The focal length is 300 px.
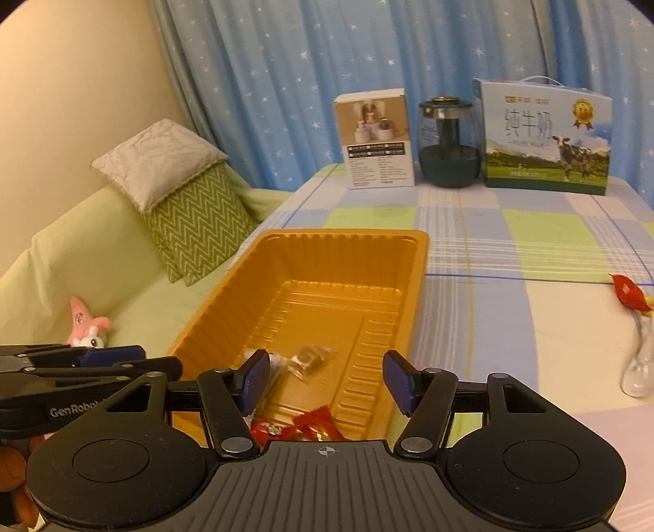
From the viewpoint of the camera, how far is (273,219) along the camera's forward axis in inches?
22.41

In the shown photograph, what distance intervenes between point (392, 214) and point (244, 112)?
3.431 feet

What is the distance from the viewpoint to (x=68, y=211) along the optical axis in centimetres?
90.6

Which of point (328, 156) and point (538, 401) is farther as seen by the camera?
point (328, 156)

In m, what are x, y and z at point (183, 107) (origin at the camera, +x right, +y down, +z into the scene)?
(-0.720, -0.890, 1.250)

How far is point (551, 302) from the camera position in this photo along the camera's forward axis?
0.27m

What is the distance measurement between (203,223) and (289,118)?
529mm

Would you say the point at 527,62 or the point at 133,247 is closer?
the point at 527,62

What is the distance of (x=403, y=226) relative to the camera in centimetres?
45.4

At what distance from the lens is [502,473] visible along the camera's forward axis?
0.04m

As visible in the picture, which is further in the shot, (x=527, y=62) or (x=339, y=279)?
(x=527, y=62)

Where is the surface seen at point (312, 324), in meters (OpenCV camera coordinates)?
(-0.014, 0.045, 0.342)

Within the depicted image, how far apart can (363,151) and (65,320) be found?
1.25 m

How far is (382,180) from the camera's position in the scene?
1.867 ft

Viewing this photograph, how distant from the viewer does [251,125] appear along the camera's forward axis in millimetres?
1227

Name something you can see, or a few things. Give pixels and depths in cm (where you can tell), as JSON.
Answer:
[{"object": "pink plush", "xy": [88, 323], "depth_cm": 90.9}, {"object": "blurred glass vase", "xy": [638, 360]}]

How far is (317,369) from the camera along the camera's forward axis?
29.1 cm

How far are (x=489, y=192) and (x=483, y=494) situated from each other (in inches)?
21.84
